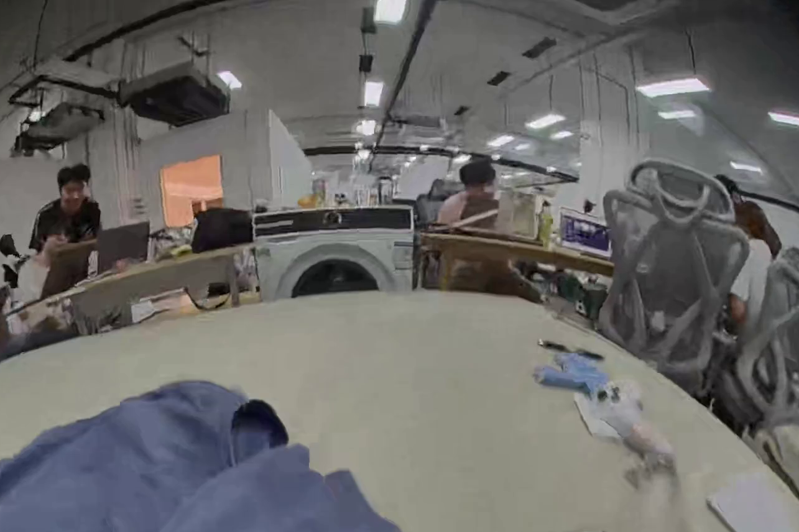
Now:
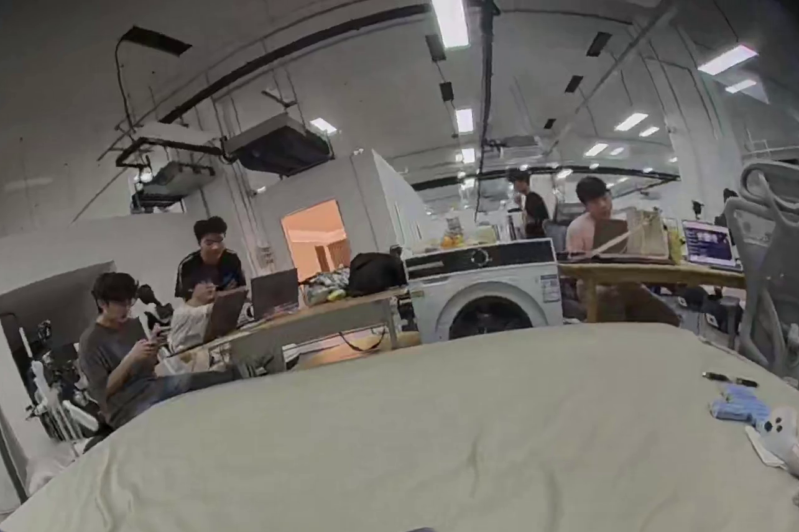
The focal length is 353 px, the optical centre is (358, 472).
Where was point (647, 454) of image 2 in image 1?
[440, 415]
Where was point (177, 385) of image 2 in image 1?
[15, 345]
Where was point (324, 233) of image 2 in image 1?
[201, 188]
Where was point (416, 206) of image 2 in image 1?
[302, 171]
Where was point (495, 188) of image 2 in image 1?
[390, 162]
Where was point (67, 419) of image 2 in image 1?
out of view
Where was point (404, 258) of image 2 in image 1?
[256, 215]
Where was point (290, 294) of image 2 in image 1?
[139, 247]
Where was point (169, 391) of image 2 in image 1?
[8, 351]
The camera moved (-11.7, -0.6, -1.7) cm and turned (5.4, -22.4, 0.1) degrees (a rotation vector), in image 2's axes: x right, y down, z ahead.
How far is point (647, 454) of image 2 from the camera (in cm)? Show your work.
Match in image 1: (440, 415)
Lens distortion: too large to triangulate
Depth ≈ 31.7 cm
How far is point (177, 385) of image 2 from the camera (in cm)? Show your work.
Match in image 1: (15, 345)
Lens distortion: too large to triangulate
Depth ≈ 165.3 cm
